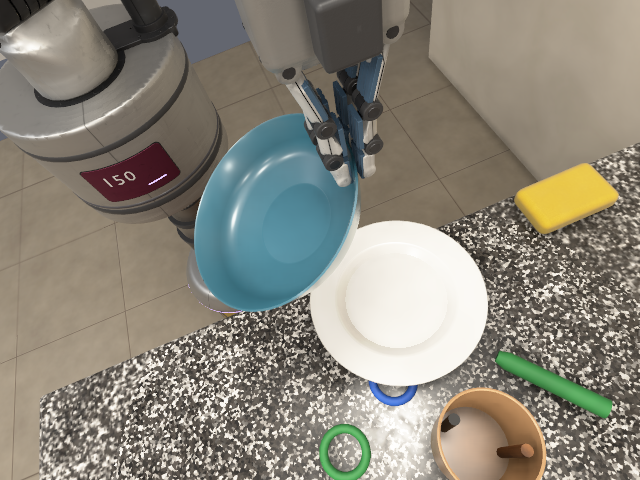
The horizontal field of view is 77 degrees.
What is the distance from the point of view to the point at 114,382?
2.049 feet

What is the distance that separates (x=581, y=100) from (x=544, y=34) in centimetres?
25.8

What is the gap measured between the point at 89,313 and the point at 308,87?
1.880m

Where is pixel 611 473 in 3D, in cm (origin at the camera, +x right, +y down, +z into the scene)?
(34.1, 27.3, 46.7)

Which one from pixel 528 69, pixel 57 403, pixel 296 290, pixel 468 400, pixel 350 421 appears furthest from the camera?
pixel 528 69

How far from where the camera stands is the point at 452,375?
54.7cm

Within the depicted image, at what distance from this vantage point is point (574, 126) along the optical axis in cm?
138.0

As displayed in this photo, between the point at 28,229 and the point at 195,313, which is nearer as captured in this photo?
the point at 195,313

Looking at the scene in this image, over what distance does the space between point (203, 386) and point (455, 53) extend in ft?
6.257

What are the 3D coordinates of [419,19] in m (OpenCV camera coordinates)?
(0.585, -1.297, 2.349)

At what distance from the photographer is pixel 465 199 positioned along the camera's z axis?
1.716 meters

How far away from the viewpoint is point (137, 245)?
1.898m

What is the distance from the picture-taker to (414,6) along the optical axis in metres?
2.416

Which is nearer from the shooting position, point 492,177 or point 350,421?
point 350,421

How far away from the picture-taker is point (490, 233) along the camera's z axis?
63.8cm

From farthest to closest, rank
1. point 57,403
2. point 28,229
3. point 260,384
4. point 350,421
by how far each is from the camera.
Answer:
point 28,229
point 57,403
point 260,384
point 350,421

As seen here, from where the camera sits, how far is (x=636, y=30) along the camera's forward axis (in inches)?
41.07

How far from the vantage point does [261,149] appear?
0.398 meters

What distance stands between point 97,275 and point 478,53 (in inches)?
78.09

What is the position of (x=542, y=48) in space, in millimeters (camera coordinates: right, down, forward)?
(767, -660, 1376)

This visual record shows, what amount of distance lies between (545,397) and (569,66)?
1.212 metres

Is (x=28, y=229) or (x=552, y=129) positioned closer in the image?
(x=552, y=129)

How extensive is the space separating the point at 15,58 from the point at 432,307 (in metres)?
0.702
